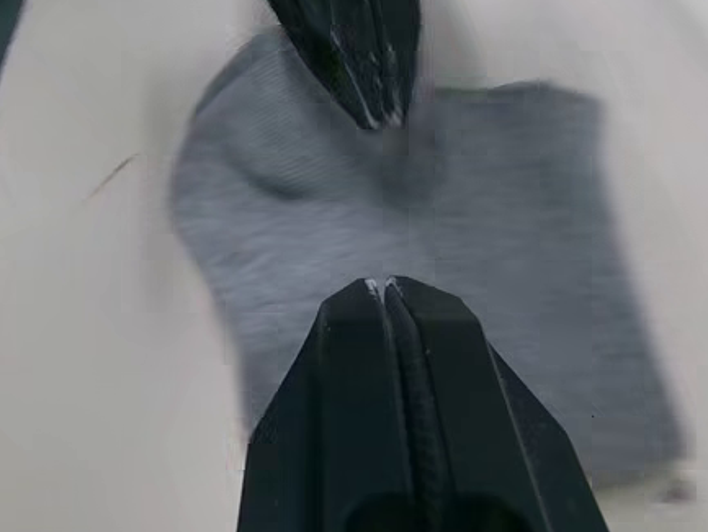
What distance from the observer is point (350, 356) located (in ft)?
0.235

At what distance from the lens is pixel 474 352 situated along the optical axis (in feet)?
0.239

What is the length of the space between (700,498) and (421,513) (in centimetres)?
9.4

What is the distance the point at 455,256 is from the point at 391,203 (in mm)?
19

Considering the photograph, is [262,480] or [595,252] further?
[595,252]

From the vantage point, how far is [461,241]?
14.2 centimetres

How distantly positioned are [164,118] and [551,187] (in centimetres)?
10.9

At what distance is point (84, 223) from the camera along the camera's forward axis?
0.166 meters

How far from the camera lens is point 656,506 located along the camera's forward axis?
128mm

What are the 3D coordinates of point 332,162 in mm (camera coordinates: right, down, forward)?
(-5, -24, 151)

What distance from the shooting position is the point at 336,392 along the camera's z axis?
0.220ft

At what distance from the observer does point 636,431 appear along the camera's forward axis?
13.2 cm

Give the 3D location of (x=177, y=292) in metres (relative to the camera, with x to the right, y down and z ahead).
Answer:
(-0.042, 0.006, 0.150)

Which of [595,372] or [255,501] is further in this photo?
[595,372]

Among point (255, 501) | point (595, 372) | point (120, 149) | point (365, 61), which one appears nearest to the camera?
point (255, 501)

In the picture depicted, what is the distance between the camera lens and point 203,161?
16.5cm

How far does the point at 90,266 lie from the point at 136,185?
0.026m

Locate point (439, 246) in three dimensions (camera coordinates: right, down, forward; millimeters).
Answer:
(18, -4, 141)

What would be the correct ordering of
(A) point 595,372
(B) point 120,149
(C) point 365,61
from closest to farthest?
(C) point 365,61
(A) point 595,372
(B) point 120,149

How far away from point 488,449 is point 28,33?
21.8 centimetres

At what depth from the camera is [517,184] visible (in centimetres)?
15.5

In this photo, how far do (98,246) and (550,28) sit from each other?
0.493 feet
